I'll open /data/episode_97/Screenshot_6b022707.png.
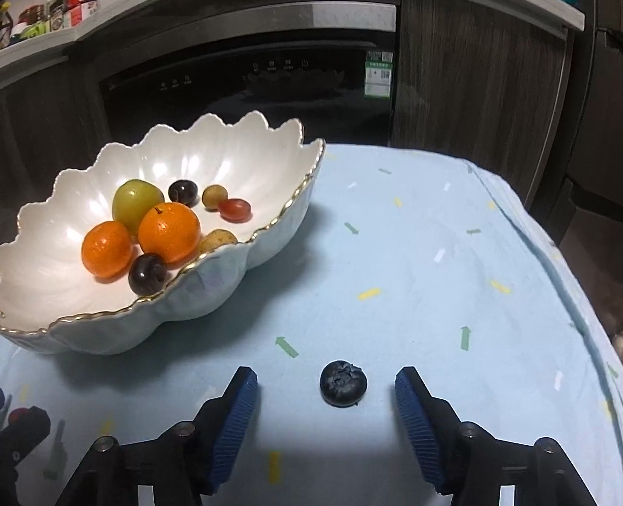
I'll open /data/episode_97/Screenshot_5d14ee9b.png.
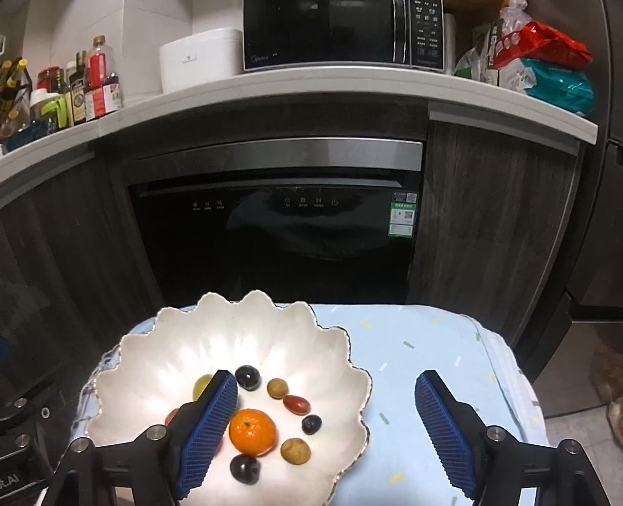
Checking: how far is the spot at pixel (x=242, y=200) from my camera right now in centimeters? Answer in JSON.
{"value_cm": 52.4}
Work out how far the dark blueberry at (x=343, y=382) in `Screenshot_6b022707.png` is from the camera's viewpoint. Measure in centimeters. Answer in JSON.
{"value_cm": 11.6}
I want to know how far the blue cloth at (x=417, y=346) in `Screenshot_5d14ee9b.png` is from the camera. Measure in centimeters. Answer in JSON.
{"value_cm": 34.0}
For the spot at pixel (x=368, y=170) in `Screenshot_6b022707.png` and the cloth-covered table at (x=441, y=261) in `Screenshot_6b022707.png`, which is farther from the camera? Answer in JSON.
{"value": "spot at pixel (x=368, y=170) in `Screenshot_6b022707.png`"}
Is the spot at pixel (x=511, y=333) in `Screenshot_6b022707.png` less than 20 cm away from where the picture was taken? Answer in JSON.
{"value": true}
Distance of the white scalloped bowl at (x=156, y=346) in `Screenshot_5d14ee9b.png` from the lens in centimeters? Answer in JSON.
{"value_cm": 30.2}
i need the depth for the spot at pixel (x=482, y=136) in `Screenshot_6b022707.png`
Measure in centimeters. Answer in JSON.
{"value_cm": 43.8}
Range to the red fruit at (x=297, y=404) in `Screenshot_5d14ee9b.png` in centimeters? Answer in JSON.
{"value_cm": 26.3}
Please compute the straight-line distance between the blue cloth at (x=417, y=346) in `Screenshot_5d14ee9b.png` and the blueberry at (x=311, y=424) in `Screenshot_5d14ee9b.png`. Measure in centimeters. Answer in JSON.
{"value_cm": 17.5}
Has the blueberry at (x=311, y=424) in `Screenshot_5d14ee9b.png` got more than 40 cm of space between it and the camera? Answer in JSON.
{"value": false}
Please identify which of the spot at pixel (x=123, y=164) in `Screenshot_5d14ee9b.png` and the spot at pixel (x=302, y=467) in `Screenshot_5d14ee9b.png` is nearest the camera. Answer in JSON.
{"value": "spot at pixel (x=302, y=467) in `Screenshot_5d14ee9b.png`"}
